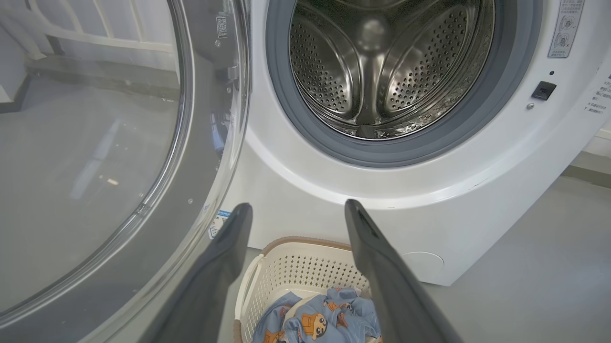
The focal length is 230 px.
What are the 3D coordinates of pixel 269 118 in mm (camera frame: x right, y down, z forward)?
(-50, -67, 340)

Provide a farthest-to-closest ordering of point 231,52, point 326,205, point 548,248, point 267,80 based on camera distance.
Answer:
1. point 548,248
2. point 326,205
3. point 267,80
4. point 231,52

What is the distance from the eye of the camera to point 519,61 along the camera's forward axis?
0.25 metres

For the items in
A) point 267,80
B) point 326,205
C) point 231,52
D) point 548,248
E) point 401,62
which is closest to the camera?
point 231,52

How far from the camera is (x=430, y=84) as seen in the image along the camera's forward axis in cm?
52.4

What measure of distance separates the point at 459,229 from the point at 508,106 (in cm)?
21.4

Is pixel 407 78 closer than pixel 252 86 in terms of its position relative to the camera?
No

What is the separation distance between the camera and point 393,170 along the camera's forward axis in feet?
1.22

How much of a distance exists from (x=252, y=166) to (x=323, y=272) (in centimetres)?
25.8

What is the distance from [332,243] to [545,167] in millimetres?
336

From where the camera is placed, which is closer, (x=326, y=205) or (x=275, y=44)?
(x=275, y=44)

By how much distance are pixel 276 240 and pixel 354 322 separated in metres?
0.17

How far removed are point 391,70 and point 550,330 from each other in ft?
2.15

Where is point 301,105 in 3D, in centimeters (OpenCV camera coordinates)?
(-0.4, -8.4, 33.4)

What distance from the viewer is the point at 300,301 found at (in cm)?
42.8

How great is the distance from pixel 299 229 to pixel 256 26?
34.7cm

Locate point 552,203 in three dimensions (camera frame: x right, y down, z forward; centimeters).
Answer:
(88.9, 13.8, 80.6)

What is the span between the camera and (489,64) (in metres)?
0.28

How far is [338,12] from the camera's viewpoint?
478mm

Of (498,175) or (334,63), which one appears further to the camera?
(334,63)

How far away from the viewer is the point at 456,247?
16.76 inches

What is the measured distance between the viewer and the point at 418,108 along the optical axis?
0.55 m

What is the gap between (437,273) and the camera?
48.2cm
